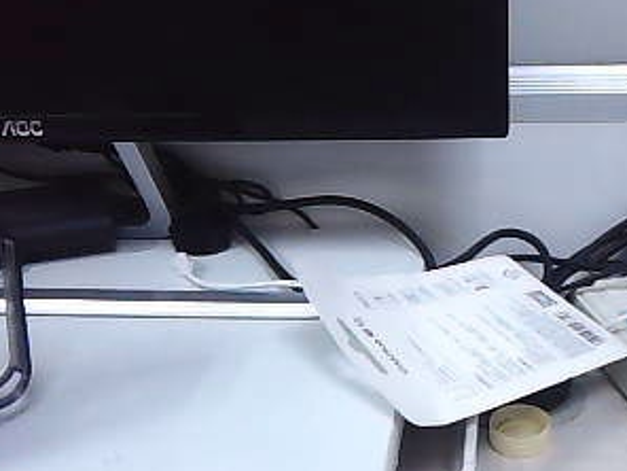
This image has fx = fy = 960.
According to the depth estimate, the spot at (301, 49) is 52.5 centimeters from the camera.
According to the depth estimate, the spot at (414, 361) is 43.9 centimeters from the camera.
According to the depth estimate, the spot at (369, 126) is 53.0 centimeters from the camera.
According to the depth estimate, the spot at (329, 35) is 51.9 centimeters from the camera.
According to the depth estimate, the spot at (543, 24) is 63.1 centimeters from the camera.
